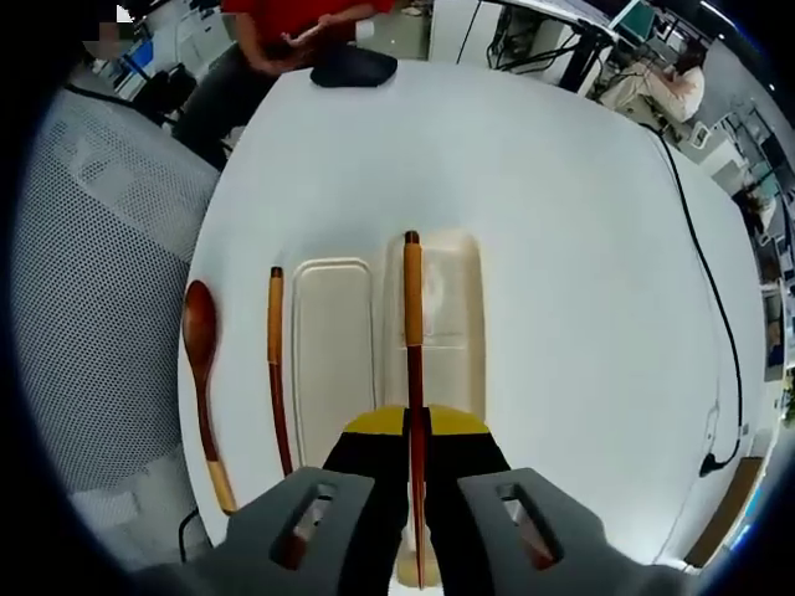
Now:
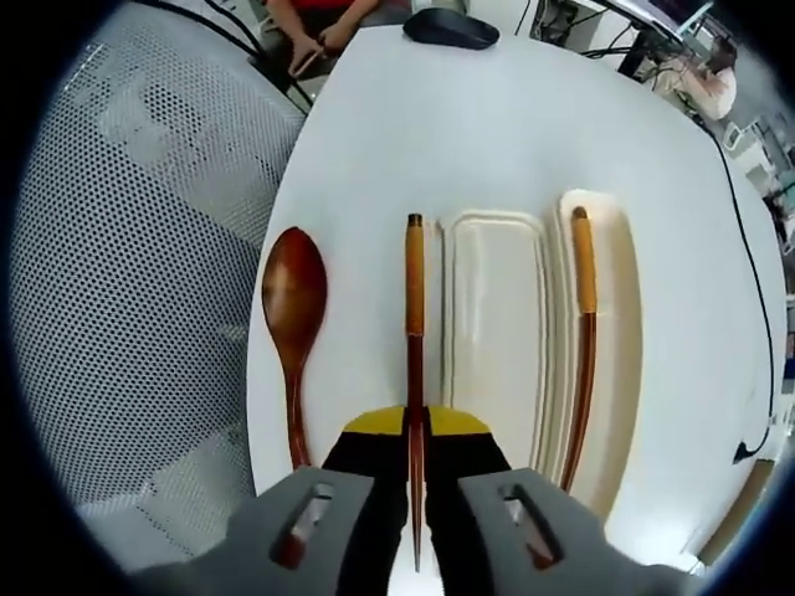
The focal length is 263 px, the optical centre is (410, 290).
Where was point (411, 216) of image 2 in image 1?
[273, 269]
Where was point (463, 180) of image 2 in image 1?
[316, 231]
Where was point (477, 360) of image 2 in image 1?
[314, 382]
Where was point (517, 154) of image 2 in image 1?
[371, 198]
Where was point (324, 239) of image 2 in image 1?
[220, 285]
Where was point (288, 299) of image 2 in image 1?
[195, 330]
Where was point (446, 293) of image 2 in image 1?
[291, 328]
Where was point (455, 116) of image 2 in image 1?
[325, 167]
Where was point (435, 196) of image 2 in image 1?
[292, 248]
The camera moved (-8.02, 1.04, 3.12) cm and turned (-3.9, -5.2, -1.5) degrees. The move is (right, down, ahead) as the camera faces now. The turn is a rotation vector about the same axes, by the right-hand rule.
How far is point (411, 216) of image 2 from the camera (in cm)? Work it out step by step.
Same point in image 1: (273, 269)
Lens distortion: too large to triangulate
Depth by eye: about 13.8 cm
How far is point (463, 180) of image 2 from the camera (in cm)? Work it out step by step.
Same point in image 1: (316, 231)
Lens distortion: too large to triangulate
Depth by eye: about 14.3 cm
